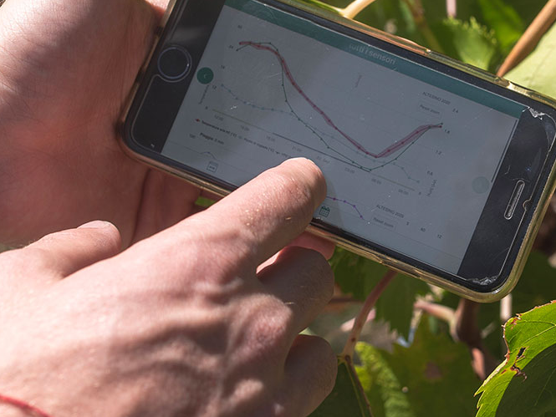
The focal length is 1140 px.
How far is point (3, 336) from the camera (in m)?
0.33
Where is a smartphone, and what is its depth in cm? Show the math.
Position in the image: (356, 124)
Edge pixels: (154, 47), (543, 211)
Span in pixels = sqrt((543 - 154)^2 + (211 - 47)^2) = 422 px
Actual span ≈ 14.6 cm
Distance = focal length * actual span / span in pixels = 1140 * 14.6 / 422 = 39.4 cm
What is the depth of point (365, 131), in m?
0.39
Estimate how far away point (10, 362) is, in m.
0.32
